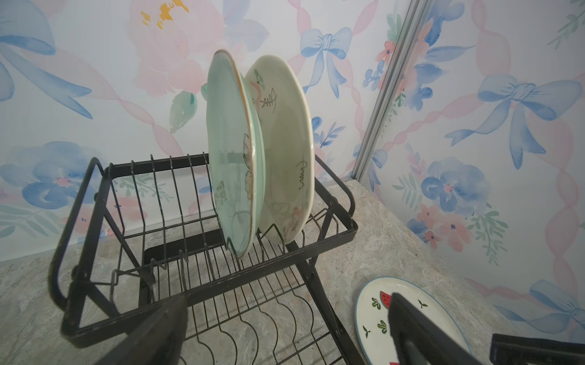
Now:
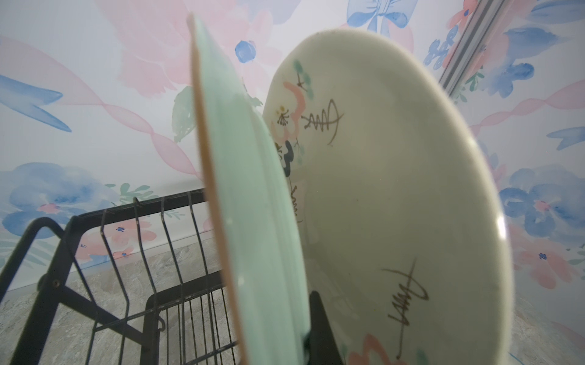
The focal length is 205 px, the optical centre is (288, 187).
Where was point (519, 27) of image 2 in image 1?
[421, 63]
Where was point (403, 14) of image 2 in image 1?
[342, 50]
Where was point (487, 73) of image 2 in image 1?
[407, 94]
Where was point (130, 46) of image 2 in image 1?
[145, 60]
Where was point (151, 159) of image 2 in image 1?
[151, 145]
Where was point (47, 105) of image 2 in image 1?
[78, 98]
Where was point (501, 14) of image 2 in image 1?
[411, 54]
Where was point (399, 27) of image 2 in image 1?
[340, 59]
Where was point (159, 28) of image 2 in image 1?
[167, 50]
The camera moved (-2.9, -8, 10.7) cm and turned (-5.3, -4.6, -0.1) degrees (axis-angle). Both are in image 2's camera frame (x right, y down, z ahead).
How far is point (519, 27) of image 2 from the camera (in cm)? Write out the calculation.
In image 1: (421, 63)
Lens distortion: small, but non-square pixels can throw off triangulation
Estimated depth ≈ 38.1 cm
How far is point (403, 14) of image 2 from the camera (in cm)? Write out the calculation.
In image 1: (342, 50)
Lens distortion: small, but non-square pixels can throw off triangulation
Estimated depth ≈ 35.9 cm
